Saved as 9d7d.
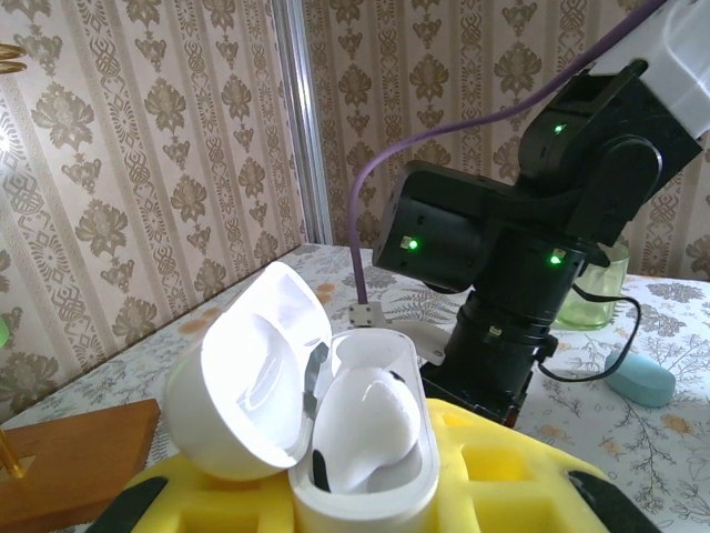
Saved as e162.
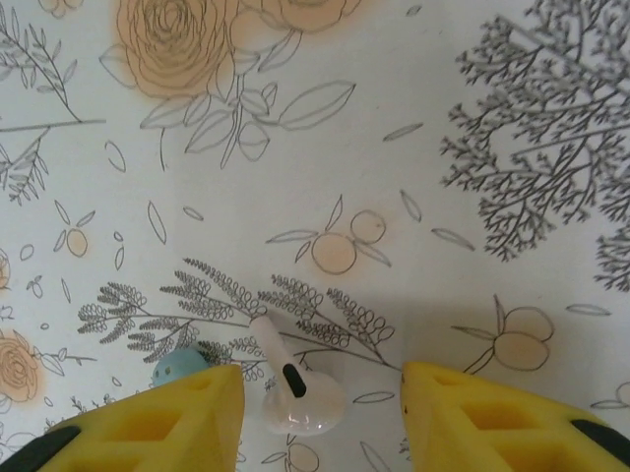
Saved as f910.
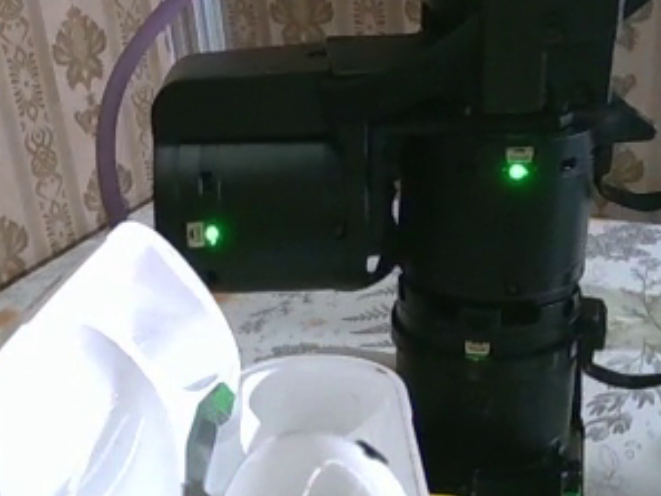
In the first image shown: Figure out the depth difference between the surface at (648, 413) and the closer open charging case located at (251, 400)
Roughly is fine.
The surface at (648, 413) is farther by 12 inches.
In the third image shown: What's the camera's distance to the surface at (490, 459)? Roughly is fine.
11 inches or so.
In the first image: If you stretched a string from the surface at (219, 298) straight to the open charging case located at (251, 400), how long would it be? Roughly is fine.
Roughly 26 inches.
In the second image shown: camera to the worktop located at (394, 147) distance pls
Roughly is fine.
Looks like 4 inches.
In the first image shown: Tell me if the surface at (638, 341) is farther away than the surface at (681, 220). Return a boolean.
False
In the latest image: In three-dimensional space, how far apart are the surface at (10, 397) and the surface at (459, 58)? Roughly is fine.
Estimated: 7 inches.
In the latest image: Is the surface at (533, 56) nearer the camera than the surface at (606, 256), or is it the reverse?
Pretty sure it's the surface at (533, 56).
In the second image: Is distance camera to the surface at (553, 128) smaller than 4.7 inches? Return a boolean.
True
